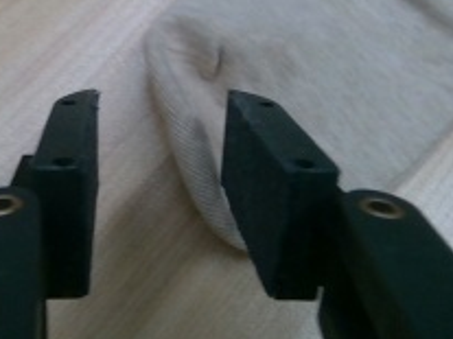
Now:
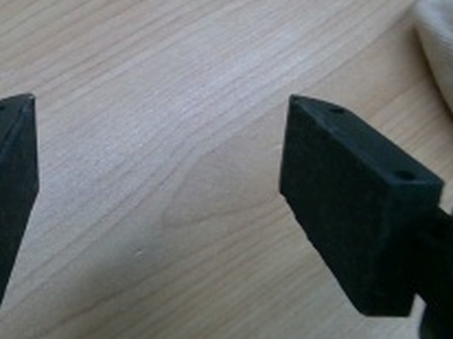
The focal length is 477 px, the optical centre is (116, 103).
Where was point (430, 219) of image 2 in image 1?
on the gripper
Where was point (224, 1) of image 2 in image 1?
out of view
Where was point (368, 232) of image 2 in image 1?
on the gripper
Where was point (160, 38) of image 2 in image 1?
out of view
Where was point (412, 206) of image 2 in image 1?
on the gripper
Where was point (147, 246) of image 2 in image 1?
out of view
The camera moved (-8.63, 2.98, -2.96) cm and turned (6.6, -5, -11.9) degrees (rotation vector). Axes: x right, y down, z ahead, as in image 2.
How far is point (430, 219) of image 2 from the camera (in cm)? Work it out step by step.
Match in image 1: it moves with the camera, so can't triangulate
Estimated depth ~ 6.9 cm
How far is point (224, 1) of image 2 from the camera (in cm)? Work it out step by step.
Match in image 1: out of view, so can't triangulate
Estimated depth ~ 18.4 cm
